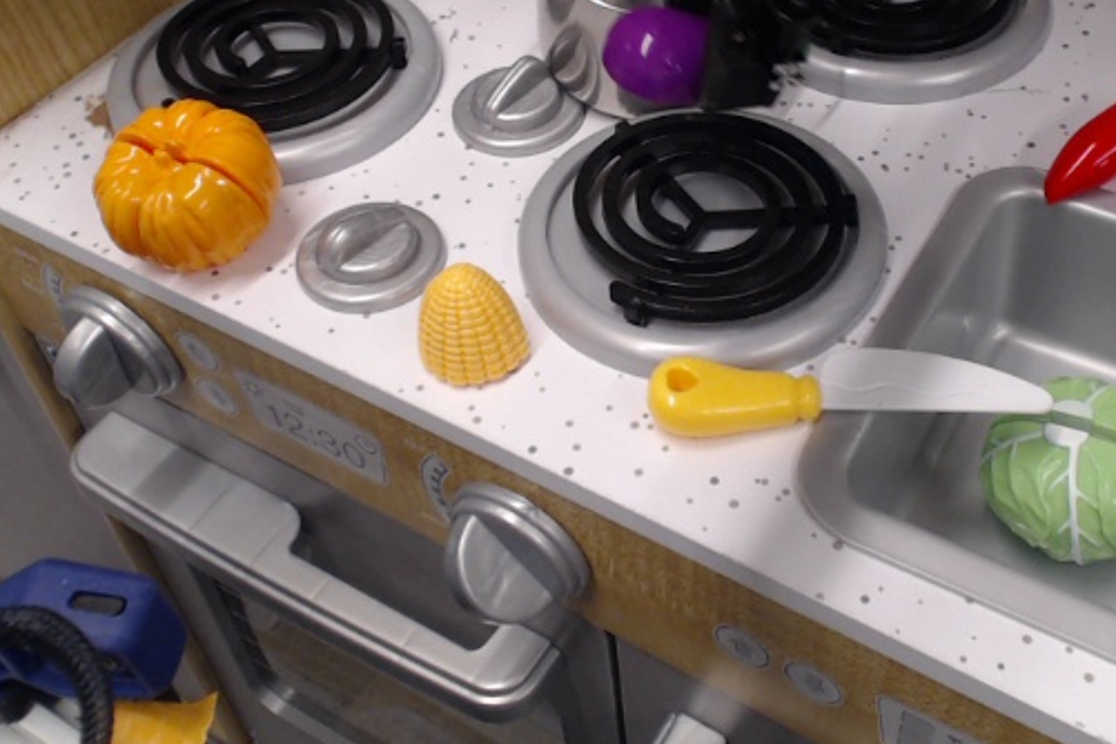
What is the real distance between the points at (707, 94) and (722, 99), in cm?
1.0
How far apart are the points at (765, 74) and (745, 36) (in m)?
0.03
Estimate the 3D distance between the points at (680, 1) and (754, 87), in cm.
4.7
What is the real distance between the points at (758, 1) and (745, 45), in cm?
1.5
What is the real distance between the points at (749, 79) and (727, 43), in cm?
2.9
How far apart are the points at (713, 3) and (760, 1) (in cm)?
7.1
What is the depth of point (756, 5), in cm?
40.7
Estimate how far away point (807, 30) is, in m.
0.42
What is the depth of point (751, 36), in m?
0.41
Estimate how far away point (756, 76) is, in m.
0.44
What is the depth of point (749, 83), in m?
0.44
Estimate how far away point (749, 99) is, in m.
0.45
